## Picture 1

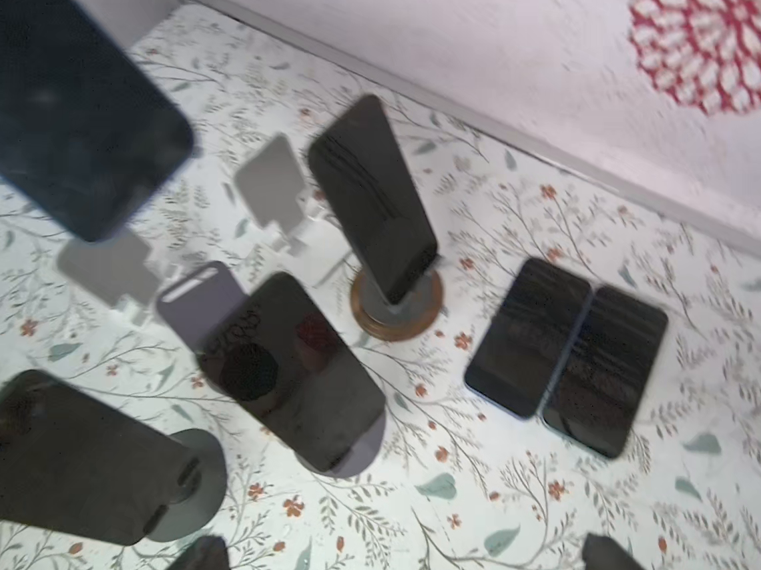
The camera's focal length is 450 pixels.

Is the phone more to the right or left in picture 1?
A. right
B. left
A.
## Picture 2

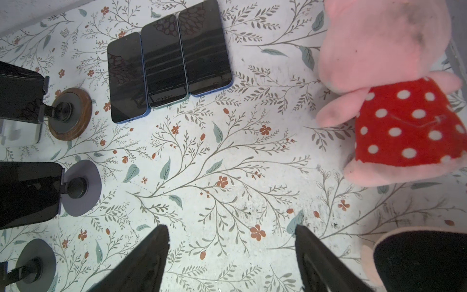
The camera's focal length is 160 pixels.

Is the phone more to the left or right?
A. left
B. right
A.
